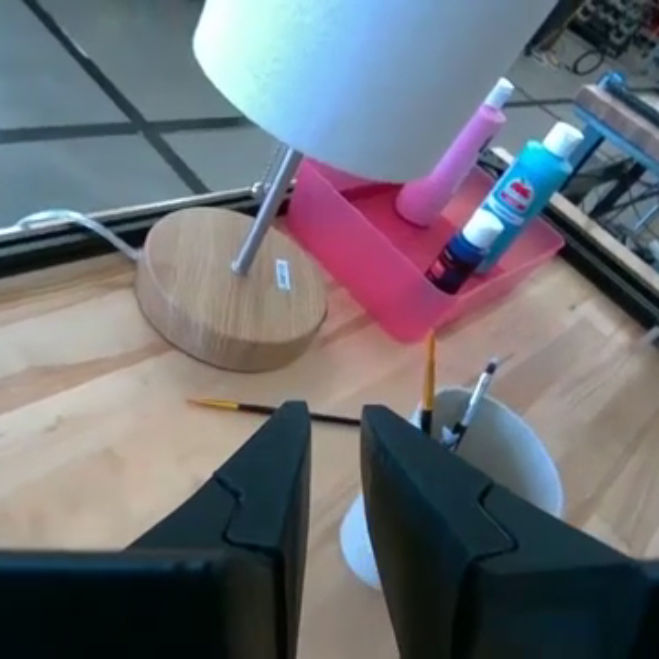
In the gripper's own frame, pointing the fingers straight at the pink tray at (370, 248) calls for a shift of 65 millimetres to the right and 45 millimetres down.
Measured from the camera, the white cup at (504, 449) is 320 millimetres away.
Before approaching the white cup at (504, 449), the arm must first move 112 millimetres to the right and 112 millimetres down.
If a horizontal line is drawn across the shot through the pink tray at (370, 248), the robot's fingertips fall below it.
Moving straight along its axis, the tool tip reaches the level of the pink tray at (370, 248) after 390 millimetres.
